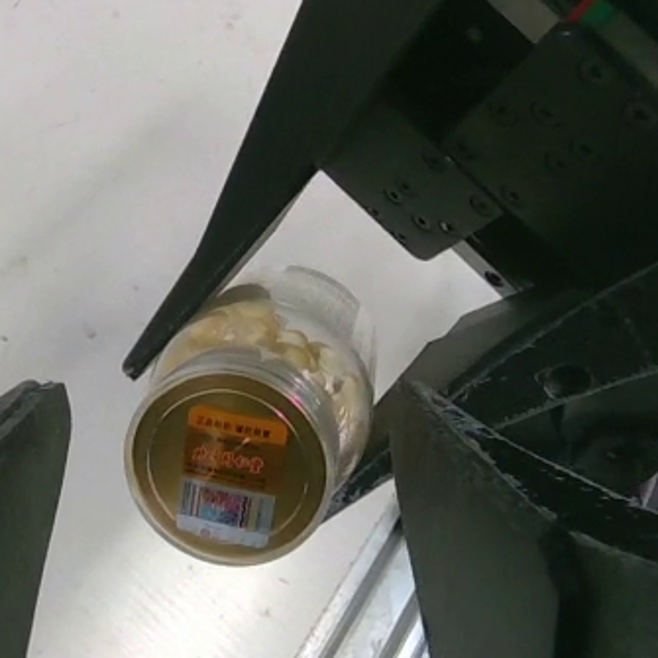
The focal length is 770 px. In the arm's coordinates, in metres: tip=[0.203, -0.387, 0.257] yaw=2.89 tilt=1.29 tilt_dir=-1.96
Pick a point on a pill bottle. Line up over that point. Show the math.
Pill bottle: at (248, 433)
Spot straight below the gripper: (225, 395)
Gap right in the picture ≈ 0.001 m
Gap up in the picture ≈ -0.009 m
Picture right, in the arm's axes = (cos(yaw), sin(yaw)) = (cos(2.89), sin(2.89)) = (-0.969, 0.249)
Picture up, in the arm's axes = (-sin(yaw), cos(yaw)) = (-0.249, -0.969)
Move = gap right × picture right + gap up × picture up = 0.001 × (-0.969, 0.249) + (-0.009) × (-0.249, -0.969) = (0.001, 0.009) m
Goal = tip + move = (0.203, -0.387) + (0.001, 0.009) = (0.204, -0.378) m
Distance to move = √(0.001² + 0.009²) = 0.009 m
Lined up to begin with (within 0.02 m)? 0.009 < 0.02, so yes
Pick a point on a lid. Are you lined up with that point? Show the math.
Lid: at (230, 476)
Spot straight below the gripper: (225, 395)
Gap right in the picture ≈ 0.000 m
Gap up in the picture ≈ -0.016 m
Picture right, in the arm's axes = (cos(yaw), sin(yaw)) = (cos(2.89), sin(2.89)) = (-0.969, 0.249)
Picture up, in the arm's axes = (-sin(yaw), cos(yaw)) = (-0.249, -0.969)
Move = gap right × picture right + gap up × picture up = 0.000 × (-0.969, 0.249) + (-0.016) × (-0.249, -0.969) = (0.004, 0.016) m
Goal = tip + move = (0.203, -0.387) + (0.004, 0.016) = (0.207, -0.371) m
Distance to move = √(0.004² + 0.016²) = 0.016 m
Lined up (within 0.02 m)? 0.016 < 0.02, so yes
